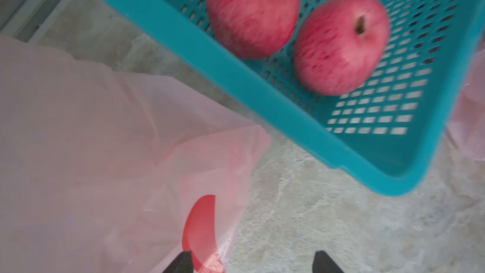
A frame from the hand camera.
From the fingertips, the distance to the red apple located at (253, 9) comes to 14.6 cm.
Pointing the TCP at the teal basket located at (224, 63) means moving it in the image up.
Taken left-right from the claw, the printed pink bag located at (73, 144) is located 15.0 cm left.
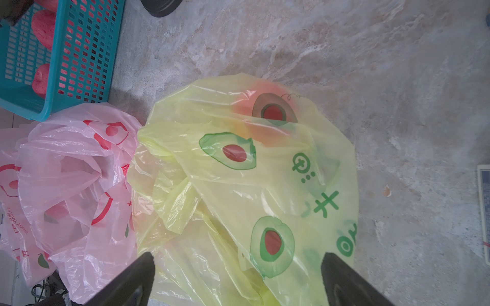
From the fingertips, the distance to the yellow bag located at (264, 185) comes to 5.5 cm.
